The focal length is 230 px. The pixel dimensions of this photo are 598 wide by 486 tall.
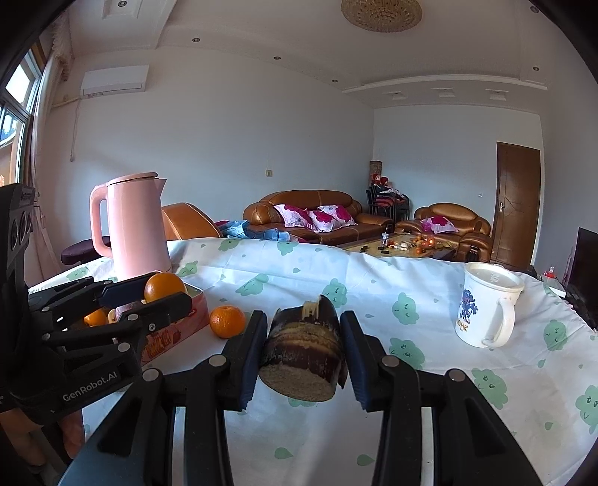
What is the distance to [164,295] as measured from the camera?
0.460ft

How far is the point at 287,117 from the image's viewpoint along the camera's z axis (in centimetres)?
289.7

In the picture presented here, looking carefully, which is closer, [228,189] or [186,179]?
[186,179]

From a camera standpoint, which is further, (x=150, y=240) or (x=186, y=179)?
(x=186, y=179)

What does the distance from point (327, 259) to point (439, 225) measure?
3144 millimetres

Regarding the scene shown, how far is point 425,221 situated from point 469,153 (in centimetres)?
166.5

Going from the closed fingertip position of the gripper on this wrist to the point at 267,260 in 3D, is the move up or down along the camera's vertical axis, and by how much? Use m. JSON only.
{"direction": "up", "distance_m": 0.032}

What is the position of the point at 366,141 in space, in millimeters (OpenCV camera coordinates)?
(1321, -2371, 4116)

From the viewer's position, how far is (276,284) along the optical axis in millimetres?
407

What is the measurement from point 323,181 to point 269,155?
42.19 inches

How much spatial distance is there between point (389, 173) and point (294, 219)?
2.756 metres

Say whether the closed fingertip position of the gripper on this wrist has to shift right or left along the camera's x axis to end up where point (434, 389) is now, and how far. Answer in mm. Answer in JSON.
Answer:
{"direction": "right", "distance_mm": 46}

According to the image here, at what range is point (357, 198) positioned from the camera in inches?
165.65

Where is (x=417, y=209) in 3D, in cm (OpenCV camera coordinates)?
(201.5, -83.3, 359.5)

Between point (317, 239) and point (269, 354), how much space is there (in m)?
2.357

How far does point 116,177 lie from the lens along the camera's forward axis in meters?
1.685

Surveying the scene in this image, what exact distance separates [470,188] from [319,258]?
4.044 m

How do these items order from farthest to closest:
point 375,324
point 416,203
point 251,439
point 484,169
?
point 416,203 → point 484,169 → point 375,324 → point 251,439

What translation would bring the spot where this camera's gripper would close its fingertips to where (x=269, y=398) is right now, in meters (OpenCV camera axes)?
(-0.032, 0.095, 0.055)

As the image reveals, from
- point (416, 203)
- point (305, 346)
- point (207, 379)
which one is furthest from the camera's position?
point (416, 203)

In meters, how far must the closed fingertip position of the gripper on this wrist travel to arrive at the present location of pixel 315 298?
0.245

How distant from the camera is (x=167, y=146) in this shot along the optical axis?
6.530 feet

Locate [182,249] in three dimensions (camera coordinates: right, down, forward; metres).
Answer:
(-0.294, -0.020, 0.510)

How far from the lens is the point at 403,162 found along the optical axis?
3881 mm

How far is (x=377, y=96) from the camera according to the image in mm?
3373

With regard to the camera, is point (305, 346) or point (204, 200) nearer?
point (305, 346)

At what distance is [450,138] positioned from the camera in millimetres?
3070
